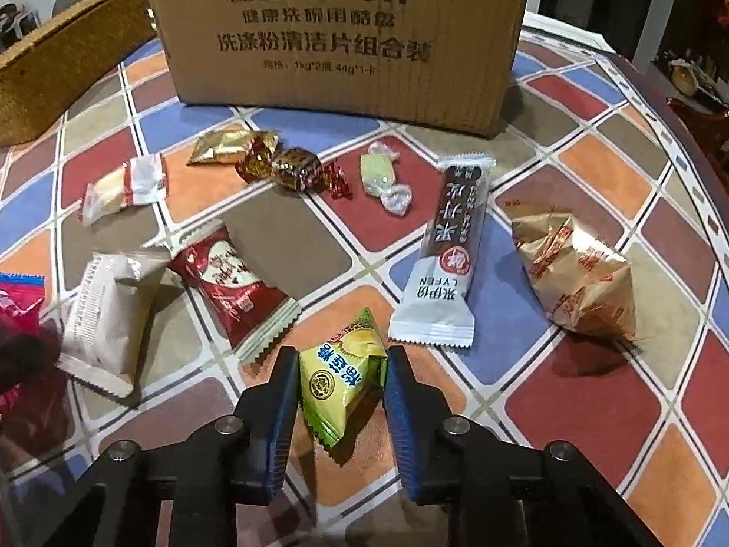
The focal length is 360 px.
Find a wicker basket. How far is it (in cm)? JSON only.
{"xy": [98, 19], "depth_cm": 28.2}
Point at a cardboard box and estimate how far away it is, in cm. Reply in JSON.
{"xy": [376, 0], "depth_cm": 15.5}
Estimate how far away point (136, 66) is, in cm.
32.5
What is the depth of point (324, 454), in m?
0.116
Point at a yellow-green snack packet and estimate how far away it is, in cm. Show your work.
Pixel: (340, 368)
Endpoints: (302, 409), (385, 352)
Apparent size = √((385 − 302)² + (409 − 352)²) = 101 px
Actual size ≈ 3.2 cm
Distance = focal length × actual size / apparent size = 360 × 3.2 / 101 = 11.4 cm
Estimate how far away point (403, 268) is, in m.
0.161
